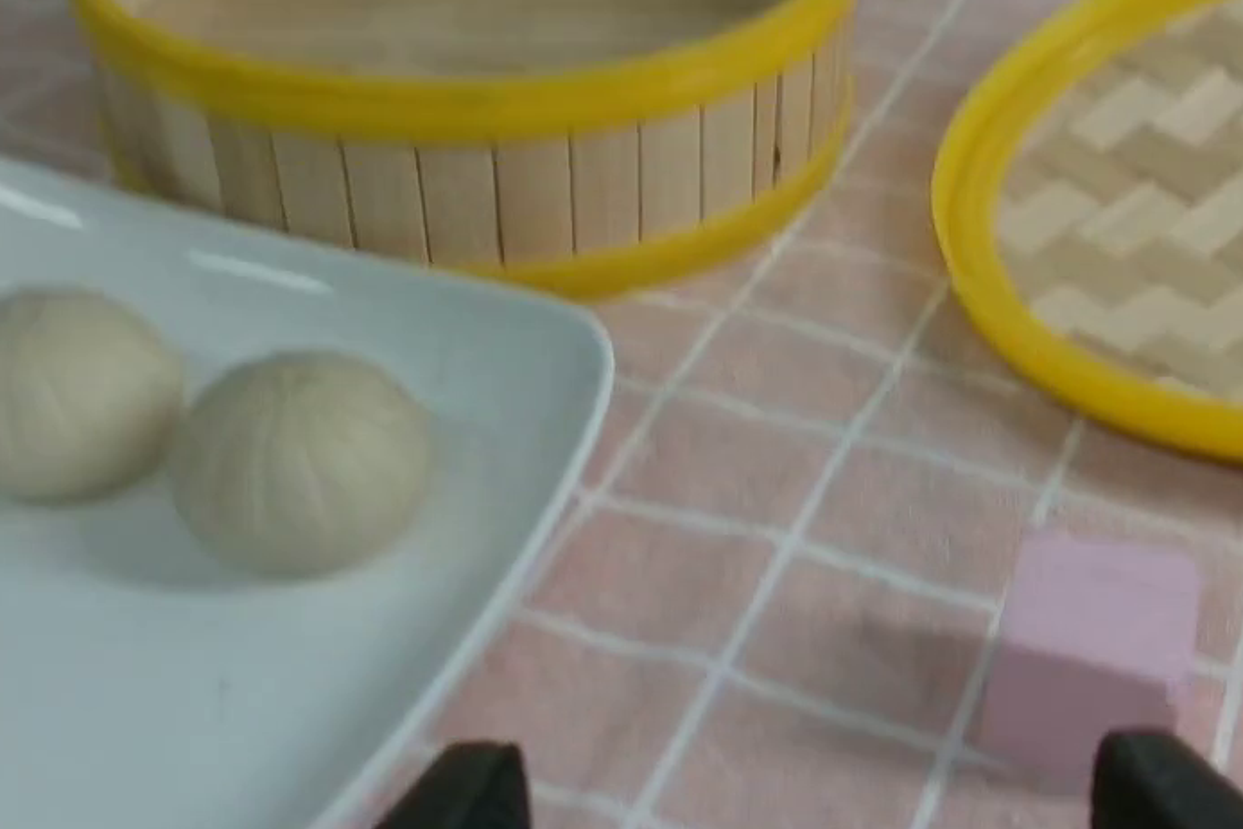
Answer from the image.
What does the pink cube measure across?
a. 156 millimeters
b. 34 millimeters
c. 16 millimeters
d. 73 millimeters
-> b
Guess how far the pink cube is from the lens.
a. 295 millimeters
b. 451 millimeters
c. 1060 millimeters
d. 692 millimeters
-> a
